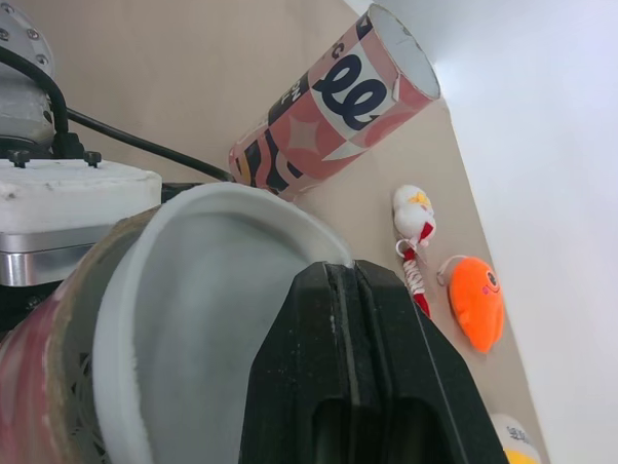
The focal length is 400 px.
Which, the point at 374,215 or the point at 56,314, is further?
the point at 374,215

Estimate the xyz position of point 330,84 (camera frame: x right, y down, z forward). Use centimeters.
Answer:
(1.2, -8.7, 24.1)

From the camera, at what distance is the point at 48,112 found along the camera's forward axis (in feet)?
0.559

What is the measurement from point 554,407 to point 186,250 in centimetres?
54.9

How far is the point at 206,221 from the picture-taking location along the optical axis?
91mm

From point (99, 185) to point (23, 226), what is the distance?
0.89 inches

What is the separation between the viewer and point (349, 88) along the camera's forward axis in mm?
235

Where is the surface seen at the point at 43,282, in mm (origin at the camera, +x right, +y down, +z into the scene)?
(-76, 15, 114)

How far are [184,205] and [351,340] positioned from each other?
0.136 ft

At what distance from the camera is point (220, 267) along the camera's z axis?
0.097 m

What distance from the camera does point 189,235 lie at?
88 mm

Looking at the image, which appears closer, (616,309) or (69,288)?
(69,288)

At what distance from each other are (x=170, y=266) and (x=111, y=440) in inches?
1.38

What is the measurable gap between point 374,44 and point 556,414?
1.596ft

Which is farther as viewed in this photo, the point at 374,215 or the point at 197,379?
the point at 374,215

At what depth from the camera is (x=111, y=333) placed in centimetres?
6.2

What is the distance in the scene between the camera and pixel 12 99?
155 mm

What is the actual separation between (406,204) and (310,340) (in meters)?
0.387

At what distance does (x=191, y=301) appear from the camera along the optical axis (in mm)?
91

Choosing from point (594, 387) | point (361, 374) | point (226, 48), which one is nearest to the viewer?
point (361, 374)

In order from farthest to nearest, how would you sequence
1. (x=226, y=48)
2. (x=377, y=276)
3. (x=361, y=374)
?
1. (x=226, y=48)
2. (x=377, y=276)
3. (x=361, y=374)

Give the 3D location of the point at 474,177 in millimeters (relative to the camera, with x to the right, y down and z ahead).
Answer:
(274, -91, 670)

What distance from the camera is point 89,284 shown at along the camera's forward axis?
7.3cm
